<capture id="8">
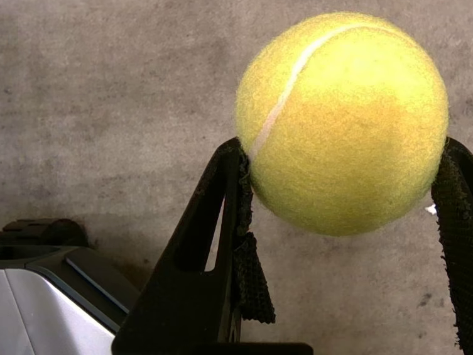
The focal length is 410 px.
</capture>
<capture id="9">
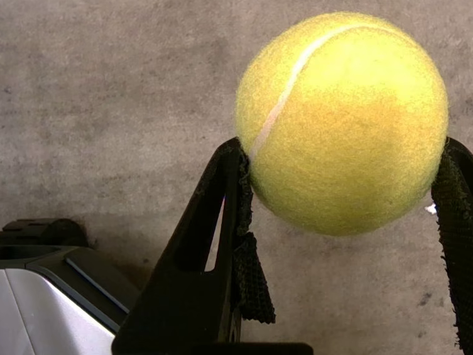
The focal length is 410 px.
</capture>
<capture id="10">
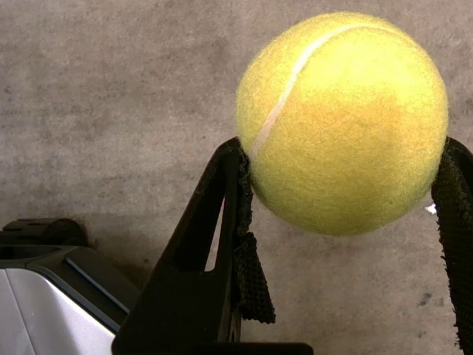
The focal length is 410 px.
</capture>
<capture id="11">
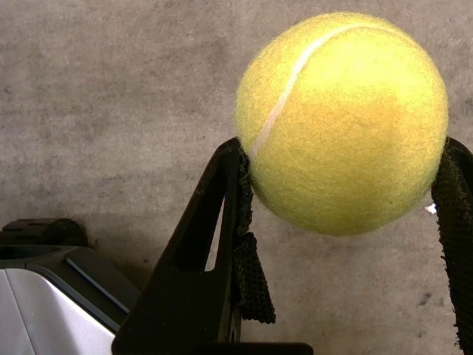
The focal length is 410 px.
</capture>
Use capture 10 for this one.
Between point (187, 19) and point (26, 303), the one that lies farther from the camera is point (187, 19).
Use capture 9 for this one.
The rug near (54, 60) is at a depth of fifty-nine centimetres.
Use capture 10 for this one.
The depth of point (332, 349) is fifty-five centimetres.
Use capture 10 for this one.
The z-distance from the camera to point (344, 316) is fifty-five centimetres.
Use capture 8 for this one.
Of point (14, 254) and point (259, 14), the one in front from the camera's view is point (14, 254).
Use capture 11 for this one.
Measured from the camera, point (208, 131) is fifty-seven centimetres away.
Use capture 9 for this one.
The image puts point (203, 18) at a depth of fifty-six centimetres.
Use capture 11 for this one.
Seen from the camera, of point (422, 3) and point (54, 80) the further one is point (54, 80).
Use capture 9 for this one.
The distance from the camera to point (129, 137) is fifty-eight centimetres.
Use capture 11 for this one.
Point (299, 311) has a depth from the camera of fifty-six centimetres.
